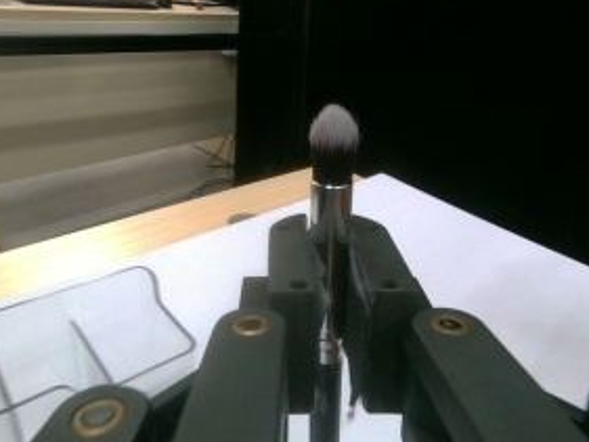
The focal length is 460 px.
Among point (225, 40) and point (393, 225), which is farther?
point (225, 40)

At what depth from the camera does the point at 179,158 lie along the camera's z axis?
226.6 cm

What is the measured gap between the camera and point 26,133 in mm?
1370

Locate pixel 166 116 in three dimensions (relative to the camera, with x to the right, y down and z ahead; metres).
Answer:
(-0.491, -0.403, 1.735)

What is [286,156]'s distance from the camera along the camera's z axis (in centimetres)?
164.8

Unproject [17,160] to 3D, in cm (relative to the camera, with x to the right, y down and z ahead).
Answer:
(-86.1, -18.9, 138.4)

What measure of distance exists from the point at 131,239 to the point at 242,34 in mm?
1013

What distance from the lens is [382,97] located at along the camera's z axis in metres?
1.315

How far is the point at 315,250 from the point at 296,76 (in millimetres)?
1489

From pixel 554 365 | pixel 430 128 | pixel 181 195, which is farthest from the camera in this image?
pixel 181 195

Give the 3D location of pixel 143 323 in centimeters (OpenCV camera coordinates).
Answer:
(-8.8, 6.0, 26.1)

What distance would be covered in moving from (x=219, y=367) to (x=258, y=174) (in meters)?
1.587

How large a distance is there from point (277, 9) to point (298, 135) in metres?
0.418

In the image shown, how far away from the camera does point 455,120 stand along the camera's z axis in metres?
1.161

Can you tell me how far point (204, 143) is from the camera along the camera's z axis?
2334 mm

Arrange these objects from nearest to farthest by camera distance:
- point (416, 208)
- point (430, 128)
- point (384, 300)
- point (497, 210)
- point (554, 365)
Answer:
1. point (384, 300)
2. point (554, 365)
3. point (416, 208)
4. point (497, 210)
5. point (430, 128)

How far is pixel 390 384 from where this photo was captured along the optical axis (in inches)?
3.20

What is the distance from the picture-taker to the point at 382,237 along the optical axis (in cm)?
9.7

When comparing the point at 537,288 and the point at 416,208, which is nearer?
the point at 537,288

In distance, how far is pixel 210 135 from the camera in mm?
1950

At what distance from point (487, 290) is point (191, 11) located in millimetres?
1559

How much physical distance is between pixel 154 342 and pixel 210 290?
150 millimetres

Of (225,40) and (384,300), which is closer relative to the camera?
(384,300)
